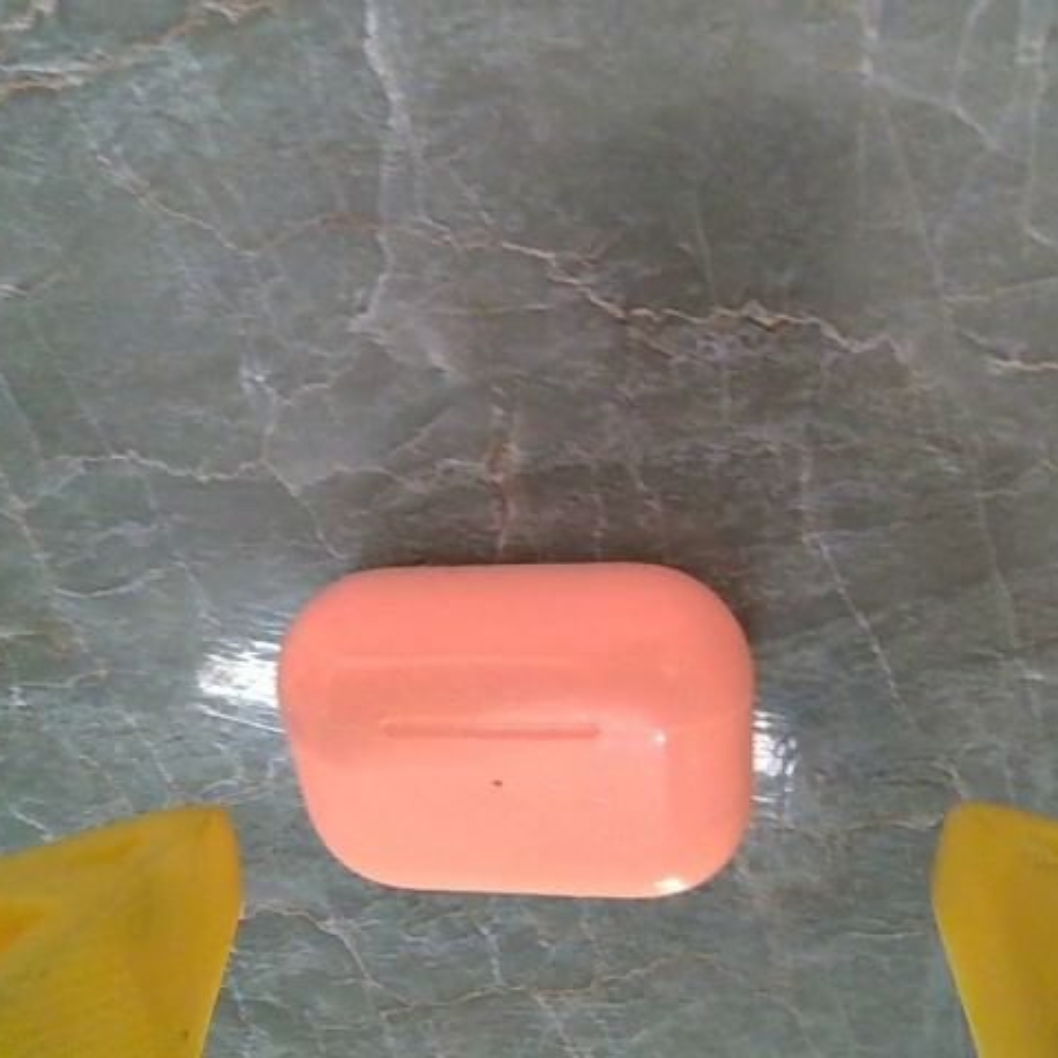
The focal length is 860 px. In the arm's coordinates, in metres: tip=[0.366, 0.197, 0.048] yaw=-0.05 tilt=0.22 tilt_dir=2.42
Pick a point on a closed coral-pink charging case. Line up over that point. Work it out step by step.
Closed coral-pink charging case: pixel (519, 724)
Going straight down, the gripper lands at: (597, 798)
Offset right in the image ≈ -0.009 m
Offset up in the image ≈ 0.010 m
Image right, in the arm's axes = (cos(yaw), sin(yaw)) = (cos(-0.05), sin(-0.05)) = (0.999, -0.050)
Image up, in the arm's axes = (-sin(yaw), cos(yaw)) = (0.050, 0.999)
Move = offset right × image right + offset up × image up = -0.009 × (0.999, -0.050) + 0.010 × (0.050, 0.999) = (-0.008, 0.010) m
Goal = tip + move = (0.366, 0.197) + (-0.008, 0.010) = (0.358, 0.207) m
Length of the move = √((-0.008)² + 0.010²) = 0.013 m
Lined up before moving (within 0.02 m)? 0.013 < 0.02, so yes
